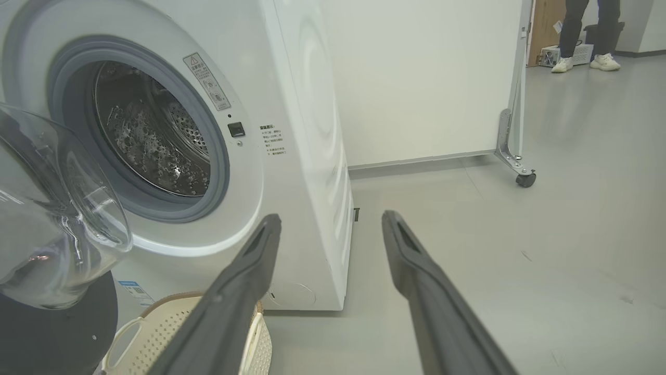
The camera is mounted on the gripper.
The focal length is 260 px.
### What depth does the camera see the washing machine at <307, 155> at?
Approximately 15.9 in.

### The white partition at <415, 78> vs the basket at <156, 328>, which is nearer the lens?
The basket.

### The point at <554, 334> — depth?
Approximately 18.7 in.

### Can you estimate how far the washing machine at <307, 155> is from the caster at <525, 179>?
Approximately 32.6 in.

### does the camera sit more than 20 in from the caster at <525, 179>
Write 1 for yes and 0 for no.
1

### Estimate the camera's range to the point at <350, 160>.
Approximately 42.1 in.

